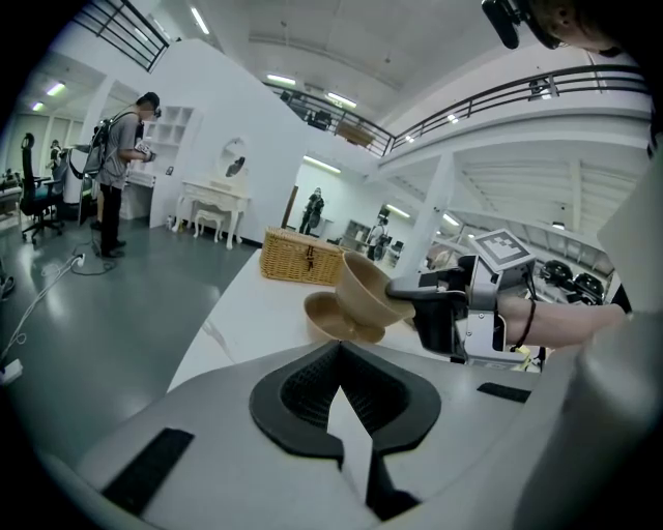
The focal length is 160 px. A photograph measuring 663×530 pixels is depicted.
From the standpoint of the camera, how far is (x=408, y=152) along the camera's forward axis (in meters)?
2.55

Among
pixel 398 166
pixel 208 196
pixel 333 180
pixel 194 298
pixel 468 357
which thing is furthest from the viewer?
pixel 333 180

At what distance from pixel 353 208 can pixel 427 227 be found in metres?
3.62

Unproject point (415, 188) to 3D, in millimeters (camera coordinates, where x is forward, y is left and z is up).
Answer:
(4141, -2376, 2269)

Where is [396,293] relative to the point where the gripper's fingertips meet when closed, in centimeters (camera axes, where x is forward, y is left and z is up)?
(9.3, -7.3, 1.4)

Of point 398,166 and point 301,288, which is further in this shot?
point 398,166

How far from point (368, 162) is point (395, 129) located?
102.13 inches

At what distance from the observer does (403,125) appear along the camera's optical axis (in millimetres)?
4078

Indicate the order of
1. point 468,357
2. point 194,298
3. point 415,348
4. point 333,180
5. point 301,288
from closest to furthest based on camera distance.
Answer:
point 468,357 → point 415,348 → point 301,288 → point 194,298 → point 333,180

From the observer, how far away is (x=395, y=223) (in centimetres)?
545.0

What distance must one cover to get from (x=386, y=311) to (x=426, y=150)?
310.3 centimetres

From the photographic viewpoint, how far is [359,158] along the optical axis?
3.71 m

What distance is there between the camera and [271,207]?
7.599 ft

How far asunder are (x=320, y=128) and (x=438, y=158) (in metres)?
3.26

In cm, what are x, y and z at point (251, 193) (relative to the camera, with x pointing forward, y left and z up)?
(213.3, 131.7, 111.0)

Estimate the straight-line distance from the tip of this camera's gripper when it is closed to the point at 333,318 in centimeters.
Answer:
13.2

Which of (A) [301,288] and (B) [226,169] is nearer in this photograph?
(A) [301,288]

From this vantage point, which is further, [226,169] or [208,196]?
[226,169]

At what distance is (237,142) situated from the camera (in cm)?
178.9

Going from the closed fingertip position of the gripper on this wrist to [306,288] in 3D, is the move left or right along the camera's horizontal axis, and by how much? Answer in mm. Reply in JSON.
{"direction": "left", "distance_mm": 76}

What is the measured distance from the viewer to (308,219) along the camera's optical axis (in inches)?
164.10

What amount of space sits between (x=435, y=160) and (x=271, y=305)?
2.99m

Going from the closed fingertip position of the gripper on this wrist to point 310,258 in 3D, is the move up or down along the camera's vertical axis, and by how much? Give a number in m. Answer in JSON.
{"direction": "up", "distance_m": 0.067}

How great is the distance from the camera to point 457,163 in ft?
5.37

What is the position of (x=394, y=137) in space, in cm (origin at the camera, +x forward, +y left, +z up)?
(355.9, -162.6, 360.2)

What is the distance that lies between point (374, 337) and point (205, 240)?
8.535ft

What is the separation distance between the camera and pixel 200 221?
1.90 meters
